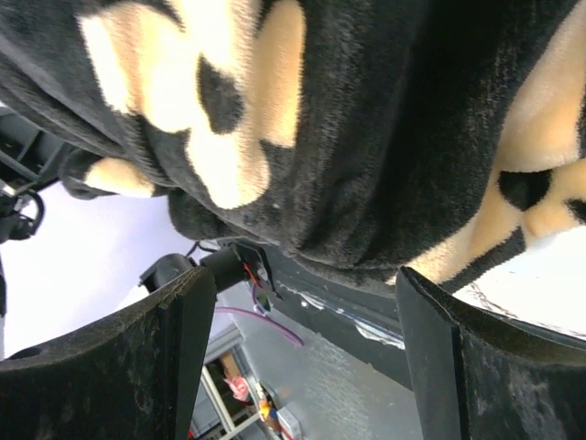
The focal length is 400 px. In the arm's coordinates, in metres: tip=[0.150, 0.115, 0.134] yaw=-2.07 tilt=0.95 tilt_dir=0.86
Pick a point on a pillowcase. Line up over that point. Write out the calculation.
Pillowcase: at (340, 137)
Going straight down, the gripper lands at: (408, 215)
Offset right in the image: about -0.007 m
Offset up in the image: about 0.045 m
Image right, in the arm's axes = (cos(yaw), sin(yaw)) = (cos(-2.07), sin(-2.07)) = (-0.479, -0.878)
Image up, in the arm's axes = (-sin(yaw), cos(yaw)) = (0.878, -0.479)
Move = offset right * image right + offset up * image up = -0.007 * (-0.479, -0.878) + 0.045 * (0.878, -0.479) = (0.043, -0.015) m
Target = tip + move = (0.150, 0.115) + (0.043, -0.015) = (0.193, 0.100) m
Distance to move = sqrt(0.043^2 + (-0.015)^2) = 0.046 m
Lined up already (within 0.02 m)? 0.046 >= 0.02, so no
